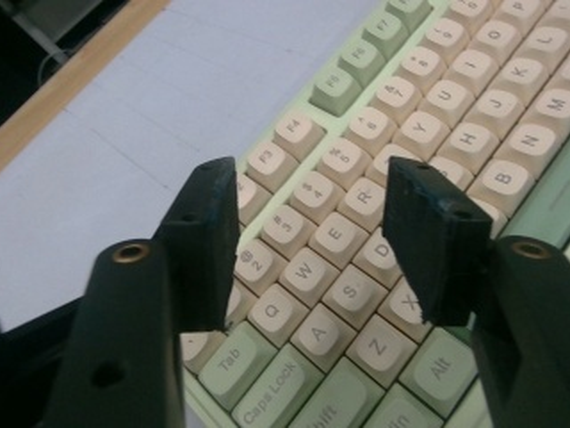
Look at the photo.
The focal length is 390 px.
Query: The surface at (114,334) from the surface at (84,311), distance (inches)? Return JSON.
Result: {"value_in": 0.3}
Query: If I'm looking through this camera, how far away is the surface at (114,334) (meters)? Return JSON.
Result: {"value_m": 0.059}
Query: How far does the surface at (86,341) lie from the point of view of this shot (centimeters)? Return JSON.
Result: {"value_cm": 5.7}
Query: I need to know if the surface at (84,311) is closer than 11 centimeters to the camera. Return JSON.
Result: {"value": true}
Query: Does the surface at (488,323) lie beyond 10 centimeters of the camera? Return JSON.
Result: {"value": false}
